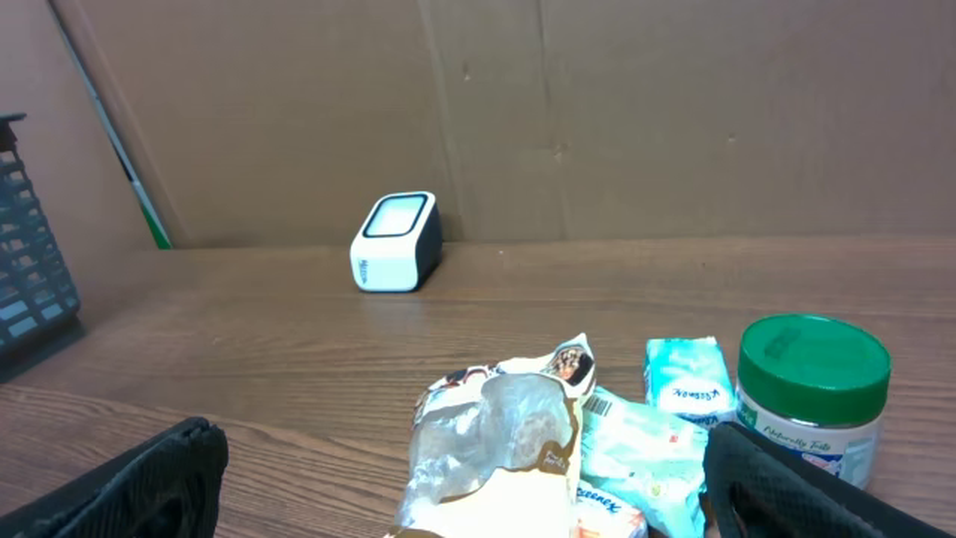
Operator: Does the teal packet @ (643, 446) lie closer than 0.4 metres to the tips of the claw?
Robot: Yes.
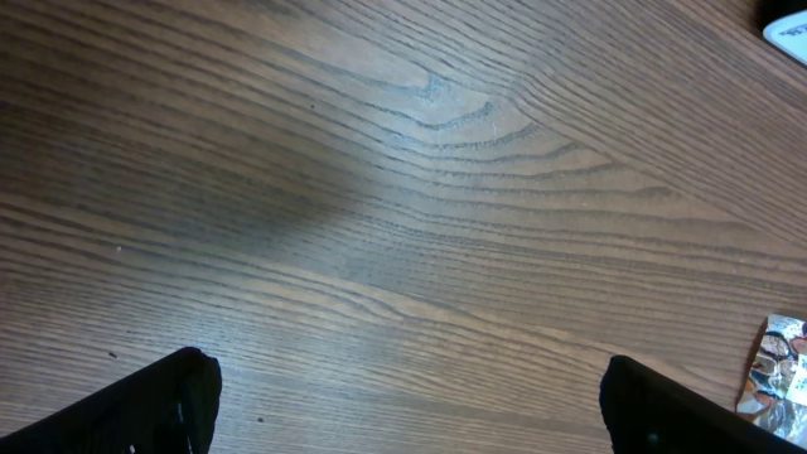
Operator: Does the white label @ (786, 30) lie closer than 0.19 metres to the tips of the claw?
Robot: No.
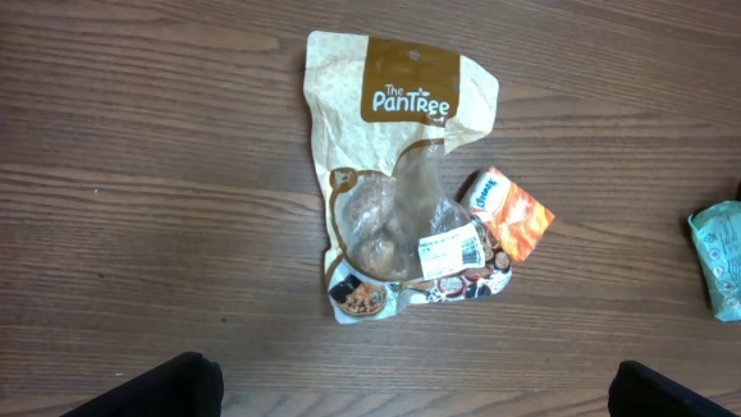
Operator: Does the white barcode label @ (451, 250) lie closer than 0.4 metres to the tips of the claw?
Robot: Yes.
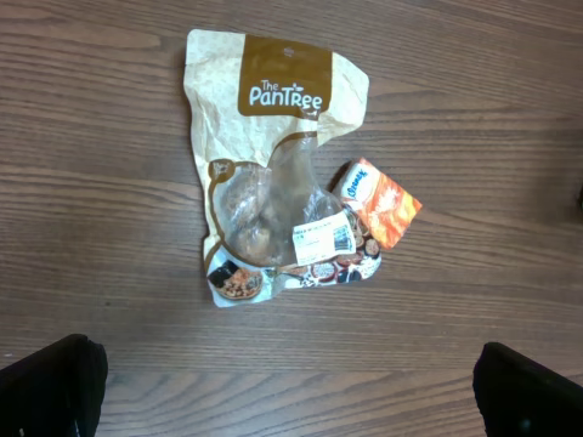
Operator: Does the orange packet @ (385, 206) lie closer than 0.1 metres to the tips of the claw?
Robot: No.
